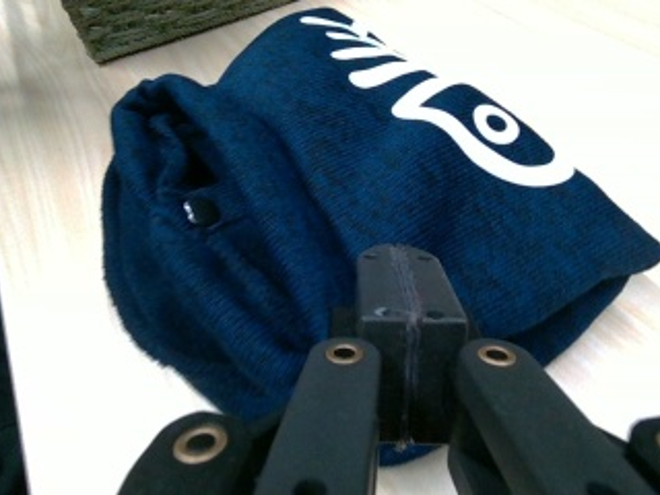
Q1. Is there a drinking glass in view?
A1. No, there isn't one.

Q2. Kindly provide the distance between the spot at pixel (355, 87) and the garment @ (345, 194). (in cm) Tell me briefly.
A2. The distance is about 5.3 centimetres.

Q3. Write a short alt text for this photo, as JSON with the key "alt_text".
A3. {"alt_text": "A black robot gripper over a crumpled dark blue fabric item with a white fish-skeleton-like design, on a pale wood-grain surface."}

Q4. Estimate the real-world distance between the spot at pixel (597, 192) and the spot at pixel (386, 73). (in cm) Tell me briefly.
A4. Around 9.6 centimetres, point to point.

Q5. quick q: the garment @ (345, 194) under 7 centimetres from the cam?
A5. No

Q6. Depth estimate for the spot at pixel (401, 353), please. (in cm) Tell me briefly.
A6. Approximately 7.8 centimetres.

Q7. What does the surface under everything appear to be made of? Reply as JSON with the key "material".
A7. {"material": "light wood or wood-look laminate"}

